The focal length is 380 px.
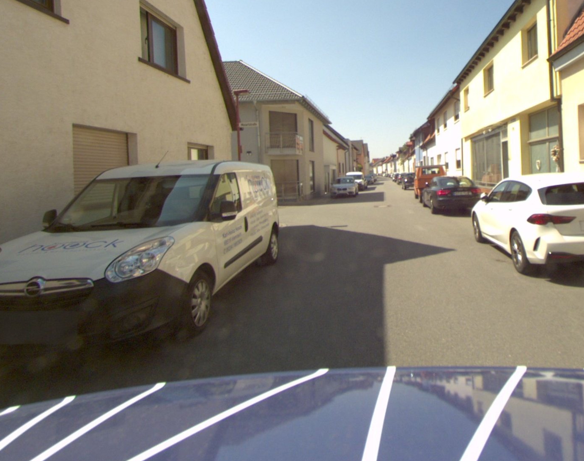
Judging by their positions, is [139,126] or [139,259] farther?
[139,126]

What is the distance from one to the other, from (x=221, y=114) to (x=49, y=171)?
249 inches

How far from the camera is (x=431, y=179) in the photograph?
20182 millimetres

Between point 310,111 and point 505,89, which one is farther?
point 310,111

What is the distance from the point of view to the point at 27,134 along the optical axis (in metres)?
6.27

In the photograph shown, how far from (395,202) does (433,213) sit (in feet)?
24.7

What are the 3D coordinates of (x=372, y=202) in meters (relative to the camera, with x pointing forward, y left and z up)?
(21.10, -4.55, 1.52)

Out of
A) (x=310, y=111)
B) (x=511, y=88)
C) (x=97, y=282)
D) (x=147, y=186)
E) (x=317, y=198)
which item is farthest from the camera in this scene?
(x=317, y=198)

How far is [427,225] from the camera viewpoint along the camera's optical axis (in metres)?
11.5

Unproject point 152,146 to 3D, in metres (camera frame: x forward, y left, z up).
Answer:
(9.05, 2.81, 1.84)

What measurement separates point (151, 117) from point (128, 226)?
380 centimetres

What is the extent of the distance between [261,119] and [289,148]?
2404 mm

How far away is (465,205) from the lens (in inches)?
478

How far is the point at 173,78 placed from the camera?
32.7 ft

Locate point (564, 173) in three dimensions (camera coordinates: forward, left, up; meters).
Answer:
(8.08, -6.68, 1.30)

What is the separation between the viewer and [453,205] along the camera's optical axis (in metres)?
12.3

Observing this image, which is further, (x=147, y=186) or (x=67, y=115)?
(x=67, y=115)

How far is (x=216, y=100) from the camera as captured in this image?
11.8 metres

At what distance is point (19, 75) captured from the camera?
609cm

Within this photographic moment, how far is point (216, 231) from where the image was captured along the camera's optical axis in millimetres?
4647

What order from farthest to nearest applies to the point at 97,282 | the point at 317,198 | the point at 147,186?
the point at 317,198, the point at 147,186, the point at 97,282

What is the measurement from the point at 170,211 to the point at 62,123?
2.36m

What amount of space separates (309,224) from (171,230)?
9.38 m
